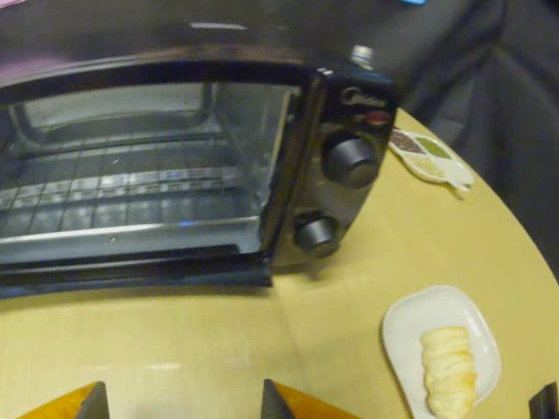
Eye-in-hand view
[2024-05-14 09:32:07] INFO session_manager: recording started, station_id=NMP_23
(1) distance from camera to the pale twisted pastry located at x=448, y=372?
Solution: Its depth is about 22.5 cm.
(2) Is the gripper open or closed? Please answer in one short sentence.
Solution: The gripper is open.
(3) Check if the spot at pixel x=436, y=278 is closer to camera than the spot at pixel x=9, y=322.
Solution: no
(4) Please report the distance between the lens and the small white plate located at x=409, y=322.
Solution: Roughly 28.0 cm.
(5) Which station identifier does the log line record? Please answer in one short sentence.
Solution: The station identifier is NMP_23.
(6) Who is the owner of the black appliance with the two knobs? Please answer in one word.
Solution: Unknown
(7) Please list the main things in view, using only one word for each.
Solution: Oven, table, plate, pastry, dish, gripper
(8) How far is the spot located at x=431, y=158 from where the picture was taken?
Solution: Looks like 53.2 cm.
